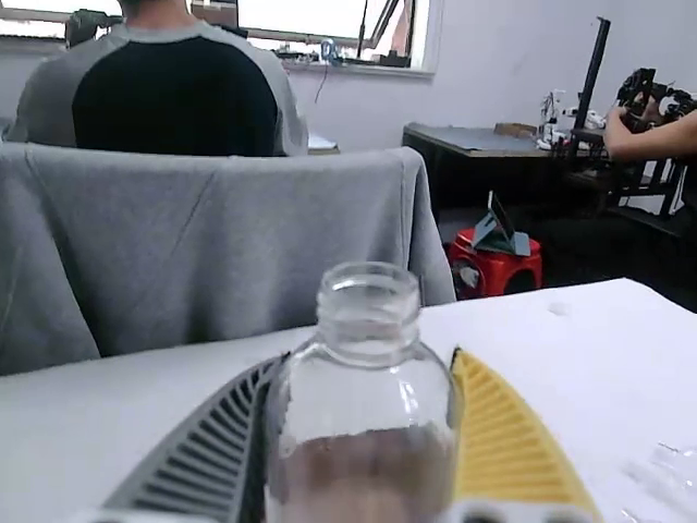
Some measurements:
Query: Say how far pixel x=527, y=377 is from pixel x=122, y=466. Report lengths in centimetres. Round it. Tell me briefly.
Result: Around 39 cm.
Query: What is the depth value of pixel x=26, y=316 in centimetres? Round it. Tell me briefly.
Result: 46 cm or so.
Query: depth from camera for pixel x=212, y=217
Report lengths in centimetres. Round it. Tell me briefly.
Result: Depth: 49 cm.
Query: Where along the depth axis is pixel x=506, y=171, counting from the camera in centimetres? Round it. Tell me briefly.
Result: It's roughly 190 cm from the lens.
